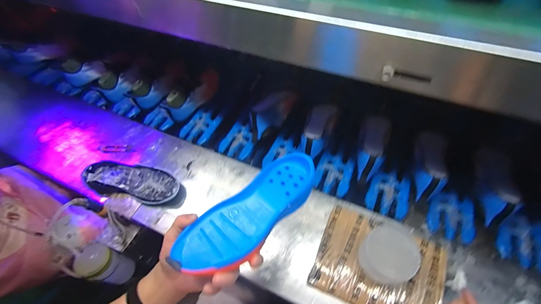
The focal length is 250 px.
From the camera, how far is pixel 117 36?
0.890 m

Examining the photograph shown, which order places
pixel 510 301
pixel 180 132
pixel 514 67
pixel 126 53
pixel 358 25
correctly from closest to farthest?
pixel 358 25 < pixel 510 301 < pixel 514 67 < pixel 180 132 < pixel 126 53

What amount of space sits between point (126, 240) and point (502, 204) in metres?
0.861

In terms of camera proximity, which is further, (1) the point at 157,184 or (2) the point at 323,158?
(2) the point at 323,158

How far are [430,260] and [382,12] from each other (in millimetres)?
467

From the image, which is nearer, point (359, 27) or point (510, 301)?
point (359, 27)

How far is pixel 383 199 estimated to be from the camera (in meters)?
0.631

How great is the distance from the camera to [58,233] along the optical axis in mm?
749

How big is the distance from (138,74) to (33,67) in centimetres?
54.3

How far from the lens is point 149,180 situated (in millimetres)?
643

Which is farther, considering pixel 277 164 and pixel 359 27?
pixel 277 164

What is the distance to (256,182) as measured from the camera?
38.3 centimetres

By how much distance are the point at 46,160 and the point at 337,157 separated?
841mm

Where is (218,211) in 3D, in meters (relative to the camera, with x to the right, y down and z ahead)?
(-0.075, 0.087, 0.366)

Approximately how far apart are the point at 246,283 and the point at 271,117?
17.86 inches

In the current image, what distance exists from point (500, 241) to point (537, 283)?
0.296 feet

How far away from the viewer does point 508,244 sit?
22.22 inches

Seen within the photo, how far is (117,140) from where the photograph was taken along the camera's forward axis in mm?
741

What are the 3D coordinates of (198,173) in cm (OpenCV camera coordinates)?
(-18.9, 5.6, 66.0)

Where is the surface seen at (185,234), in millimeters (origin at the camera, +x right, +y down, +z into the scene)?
(-115, 112, 342)

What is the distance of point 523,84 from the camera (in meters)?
0.528

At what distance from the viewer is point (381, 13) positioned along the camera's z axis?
13.14 inches

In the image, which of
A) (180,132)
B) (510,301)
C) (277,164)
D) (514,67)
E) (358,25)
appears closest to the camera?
(358,25)
